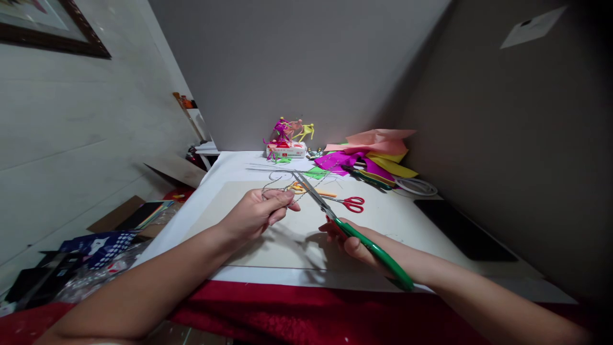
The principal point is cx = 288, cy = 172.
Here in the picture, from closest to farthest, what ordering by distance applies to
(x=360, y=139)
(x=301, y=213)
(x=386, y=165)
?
1. (x=301, y=213)
2. (x=386, y=165)
3. (x=360, y=139)

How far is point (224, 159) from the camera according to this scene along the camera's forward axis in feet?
2.179

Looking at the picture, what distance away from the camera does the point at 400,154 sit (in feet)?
1.717

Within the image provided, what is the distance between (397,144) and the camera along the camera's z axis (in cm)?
51.2

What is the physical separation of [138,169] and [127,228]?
572 mm

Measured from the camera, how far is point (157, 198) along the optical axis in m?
1.316

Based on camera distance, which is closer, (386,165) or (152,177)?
(386,165)

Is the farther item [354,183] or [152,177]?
[152,177]

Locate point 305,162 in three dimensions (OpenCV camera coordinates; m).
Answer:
(0.067, -0.052, 0.591)

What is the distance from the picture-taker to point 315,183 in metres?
0.459

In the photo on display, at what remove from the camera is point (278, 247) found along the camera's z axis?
278mm

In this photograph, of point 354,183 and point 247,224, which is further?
point 354,183

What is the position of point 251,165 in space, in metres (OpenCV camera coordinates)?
(-0.145, -0.039, 0.590)

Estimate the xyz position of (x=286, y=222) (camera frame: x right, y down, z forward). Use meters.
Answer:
(-0.005, 0.145, 0.328)

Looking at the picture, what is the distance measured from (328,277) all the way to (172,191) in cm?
170.9

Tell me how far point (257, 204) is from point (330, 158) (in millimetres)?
454

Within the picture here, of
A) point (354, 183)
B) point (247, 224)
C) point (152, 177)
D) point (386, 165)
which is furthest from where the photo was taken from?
point (152, 177)

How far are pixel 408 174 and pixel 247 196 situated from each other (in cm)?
51.7

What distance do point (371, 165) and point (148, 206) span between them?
5.078 feet

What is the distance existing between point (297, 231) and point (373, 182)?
0.285 meters

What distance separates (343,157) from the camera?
0.574m

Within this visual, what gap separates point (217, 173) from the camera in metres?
0.553

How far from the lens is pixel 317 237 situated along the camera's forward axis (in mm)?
293
